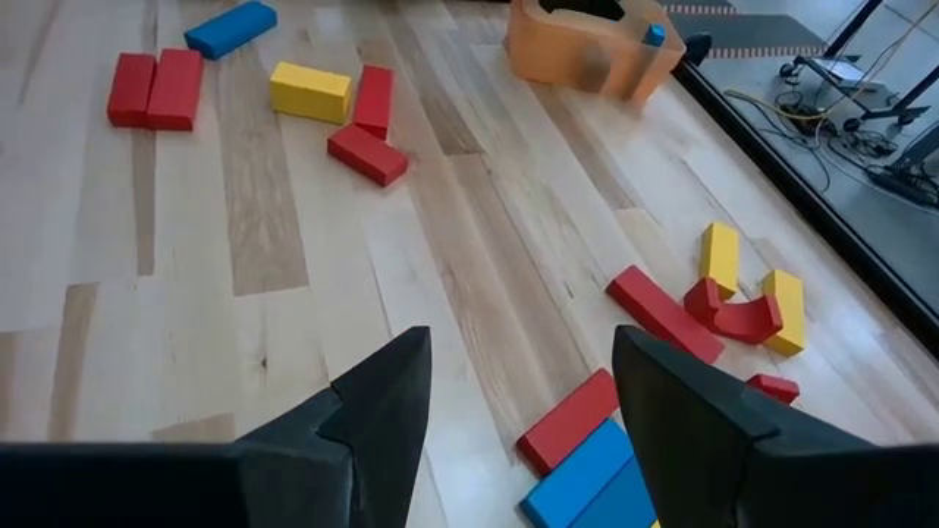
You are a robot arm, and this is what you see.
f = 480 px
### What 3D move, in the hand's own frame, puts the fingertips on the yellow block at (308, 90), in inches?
Left: 6 inches, then up: 2 inches, then forward: 13 inches.

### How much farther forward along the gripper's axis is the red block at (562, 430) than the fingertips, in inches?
5 inches.

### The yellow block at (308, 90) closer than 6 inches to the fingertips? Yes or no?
No.

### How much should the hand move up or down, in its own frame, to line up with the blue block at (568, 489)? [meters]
Down: 0.15 meters.

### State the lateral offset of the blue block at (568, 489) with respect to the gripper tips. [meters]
Right: 0.04 meters.

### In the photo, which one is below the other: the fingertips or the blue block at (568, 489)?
The blue block at (568, 489).

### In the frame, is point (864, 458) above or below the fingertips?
Below.

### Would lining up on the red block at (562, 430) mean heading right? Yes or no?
Yes.

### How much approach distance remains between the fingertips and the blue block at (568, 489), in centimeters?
10 centimeters.

